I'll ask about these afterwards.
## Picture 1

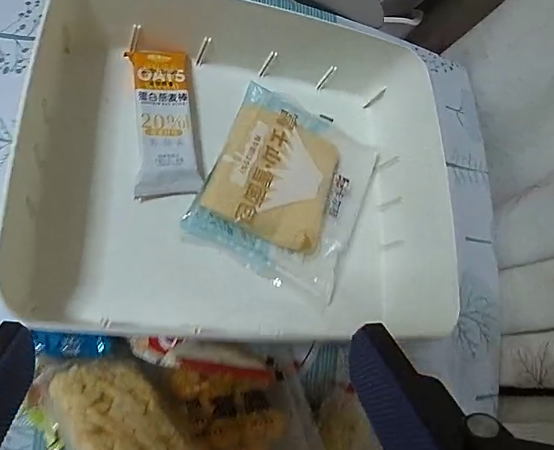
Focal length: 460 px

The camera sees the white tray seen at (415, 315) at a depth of 368 mm.
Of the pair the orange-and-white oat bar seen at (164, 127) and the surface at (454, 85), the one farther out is the surface at (454, 85).
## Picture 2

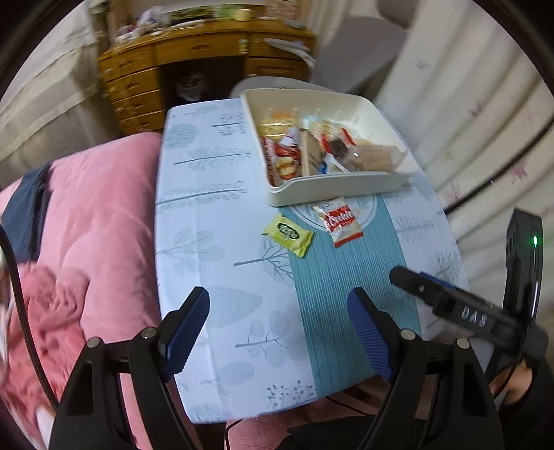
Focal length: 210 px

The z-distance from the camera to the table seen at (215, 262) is 311 mm.
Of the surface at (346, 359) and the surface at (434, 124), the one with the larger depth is the surface at (434, 124).
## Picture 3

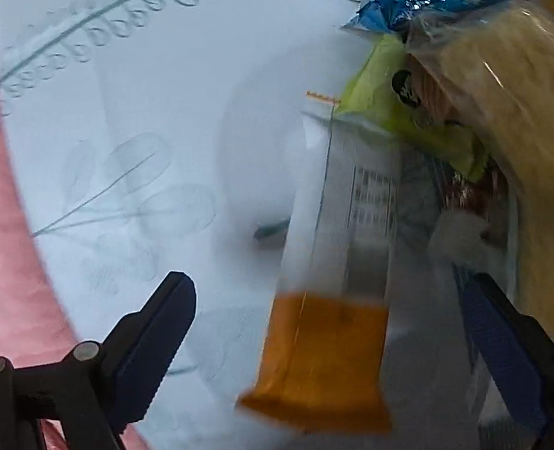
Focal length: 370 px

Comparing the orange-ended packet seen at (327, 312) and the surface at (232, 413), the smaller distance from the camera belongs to the orange-ended packet seen at (327, 312).
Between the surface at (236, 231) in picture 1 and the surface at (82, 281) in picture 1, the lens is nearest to the surface at (82, 281) in picture 1.
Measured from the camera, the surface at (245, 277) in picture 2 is 310 mm away.
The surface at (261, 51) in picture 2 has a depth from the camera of 808 mm.
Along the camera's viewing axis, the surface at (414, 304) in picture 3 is 175 mm out.
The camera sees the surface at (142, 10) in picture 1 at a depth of 321 mm.
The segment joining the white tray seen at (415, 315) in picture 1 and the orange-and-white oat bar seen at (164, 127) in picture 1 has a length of 252 mm.
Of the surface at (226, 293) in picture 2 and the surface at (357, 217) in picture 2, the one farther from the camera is the surface at (357, 217) in picture 2.
